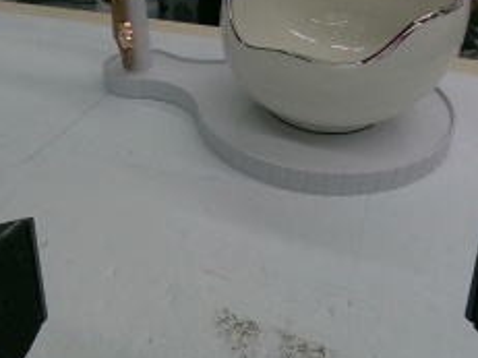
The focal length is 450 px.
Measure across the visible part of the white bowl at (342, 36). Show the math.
Physical size ≈ 12.0 cm
Edges: (226, 50), (458, 50)
Size in pixels = 458 − 226 = 232 px
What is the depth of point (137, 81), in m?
0.332
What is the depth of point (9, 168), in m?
0.276
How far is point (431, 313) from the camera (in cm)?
19.3
